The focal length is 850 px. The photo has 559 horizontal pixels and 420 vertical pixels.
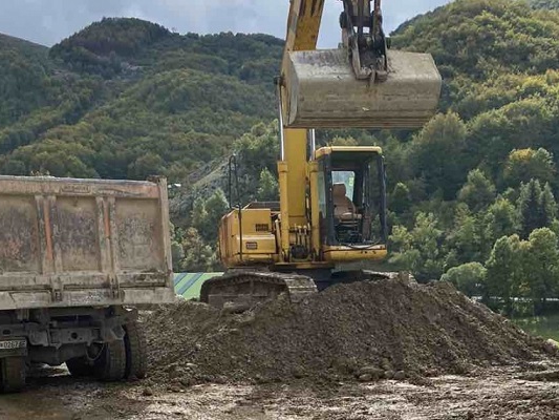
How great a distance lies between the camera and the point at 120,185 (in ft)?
34.1

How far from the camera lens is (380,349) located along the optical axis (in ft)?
39.4

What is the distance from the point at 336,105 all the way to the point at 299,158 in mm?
4171

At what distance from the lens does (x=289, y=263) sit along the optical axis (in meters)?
15.0

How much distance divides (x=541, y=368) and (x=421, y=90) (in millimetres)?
4270

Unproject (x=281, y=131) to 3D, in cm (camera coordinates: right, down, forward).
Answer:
(4, -137, 1491)

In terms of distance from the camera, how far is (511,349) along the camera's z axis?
12.8 meters

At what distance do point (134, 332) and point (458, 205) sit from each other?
6881cm

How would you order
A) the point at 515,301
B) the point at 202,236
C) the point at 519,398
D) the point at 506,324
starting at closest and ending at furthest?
1. the point at 519,398
2. the point at 506,324
3. the point at 515,301
4. the point at 202,236

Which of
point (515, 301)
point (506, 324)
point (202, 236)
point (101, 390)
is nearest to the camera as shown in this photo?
point (101, 390)

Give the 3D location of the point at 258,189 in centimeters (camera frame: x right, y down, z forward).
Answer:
(-169, -165, 6850)

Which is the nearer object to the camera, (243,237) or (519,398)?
(519,398)

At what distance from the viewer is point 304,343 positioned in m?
11.9

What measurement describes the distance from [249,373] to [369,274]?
442 cm

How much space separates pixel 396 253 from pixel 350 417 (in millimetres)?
59295

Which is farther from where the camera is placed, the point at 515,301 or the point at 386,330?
the point at 515,301

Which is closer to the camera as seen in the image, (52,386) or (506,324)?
(52,386)

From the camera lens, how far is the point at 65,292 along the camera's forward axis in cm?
995

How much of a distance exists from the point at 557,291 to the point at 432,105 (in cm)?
4314

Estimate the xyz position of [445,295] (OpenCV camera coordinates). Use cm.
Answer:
(264, 136, 1352)

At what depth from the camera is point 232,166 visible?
15499 mm

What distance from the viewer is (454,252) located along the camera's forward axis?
67.9m

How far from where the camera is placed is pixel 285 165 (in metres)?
14.9
